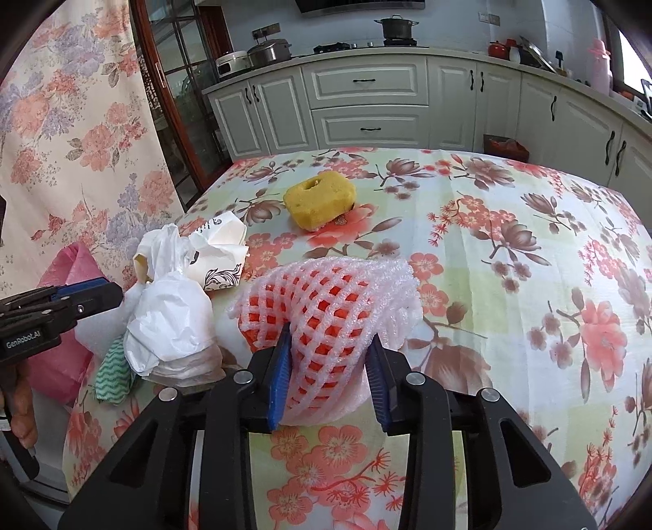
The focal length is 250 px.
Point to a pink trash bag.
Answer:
[56,372]

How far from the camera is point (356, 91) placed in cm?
121.5

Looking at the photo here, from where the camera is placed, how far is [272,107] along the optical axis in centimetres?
141.2

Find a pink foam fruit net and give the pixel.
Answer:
[326, 301]

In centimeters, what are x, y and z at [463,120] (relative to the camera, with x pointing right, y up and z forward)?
(81.2, 89.0, 114.7)

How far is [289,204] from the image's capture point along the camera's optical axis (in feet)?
0.791

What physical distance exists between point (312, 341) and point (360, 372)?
27mm

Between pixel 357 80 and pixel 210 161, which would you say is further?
pixel 210 161

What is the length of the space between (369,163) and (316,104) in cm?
134.9

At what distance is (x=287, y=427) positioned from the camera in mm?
134

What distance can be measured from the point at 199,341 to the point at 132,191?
590 millimetres

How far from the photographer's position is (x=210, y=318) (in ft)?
0.466

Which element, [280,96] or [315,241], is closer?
[315,241]

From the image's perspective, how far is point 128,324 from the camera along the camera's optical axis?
10.7cm

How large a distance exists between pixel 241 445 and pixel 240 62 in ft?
7.117

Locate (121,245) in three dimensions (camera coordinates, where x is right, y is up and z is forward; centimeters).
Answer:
(-50.1, 5.9, 45.6)

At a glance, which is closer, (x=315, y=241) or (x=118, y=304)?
(x=118, y=304)

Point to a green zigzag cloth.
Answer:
(112, 375)

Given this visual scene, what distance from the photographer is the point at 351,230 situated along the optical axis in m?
0.241

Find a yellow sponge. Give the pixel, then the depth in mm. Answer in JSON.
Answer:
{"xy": [320, 199], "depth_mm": 235}

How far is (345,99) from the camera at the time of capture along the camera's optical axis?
1.273 meters
